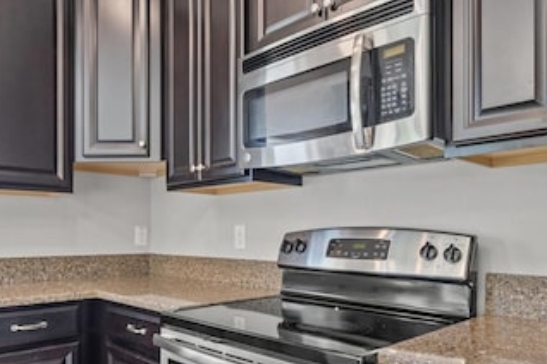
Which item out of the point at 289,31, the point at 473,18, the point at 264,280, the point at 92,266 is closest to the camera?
the point at 473,18

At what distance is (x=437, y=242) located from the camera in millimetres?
1644

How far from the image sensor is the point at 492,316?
5.03 ft

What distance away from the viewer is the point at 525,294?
4.95ft

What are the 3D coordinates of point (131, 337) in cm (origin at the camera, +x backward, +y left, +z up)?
(-196, 57, -63)

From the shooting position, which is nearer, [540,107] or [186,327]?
[540,107]

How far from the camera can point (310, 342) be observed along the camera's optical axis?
123cm

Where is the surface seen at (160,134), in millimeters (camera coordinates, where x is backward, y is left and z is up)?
(-2411, 530, 209)

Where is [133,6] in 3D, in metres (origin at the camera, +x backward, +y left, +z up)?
(-2.48, 0.66, 0.81)

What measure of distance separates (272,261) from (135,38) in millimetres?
1227

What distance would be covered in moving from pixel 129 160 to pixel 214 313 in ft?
3.47

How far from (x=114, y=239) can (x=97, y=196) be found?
258 mm

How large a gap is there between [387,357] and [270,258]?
125 centimetres

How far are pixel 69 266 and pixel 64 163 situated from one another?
61 cm

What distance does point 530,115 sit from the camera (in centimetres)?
125

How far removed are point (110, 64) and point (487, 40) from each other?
1.72m

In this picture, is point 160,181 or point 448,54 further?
point 160,181

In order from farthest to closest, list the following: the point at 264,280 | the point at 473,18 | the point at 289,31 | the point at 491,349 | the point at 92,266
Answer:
the point at 92,266 → the point at 264,280 → the point at 289,31 → the point at 473,18 → the point at 491,349

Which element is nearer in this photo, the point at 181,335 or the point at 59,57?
the point at 181,335

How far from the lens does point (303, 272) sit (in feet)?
6.50

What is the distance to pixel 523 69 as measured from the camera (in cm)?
127

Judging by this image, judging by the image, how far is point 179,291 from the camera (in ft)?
7.23

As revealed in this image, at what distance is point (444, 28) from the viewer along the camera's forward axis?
143 centimetres
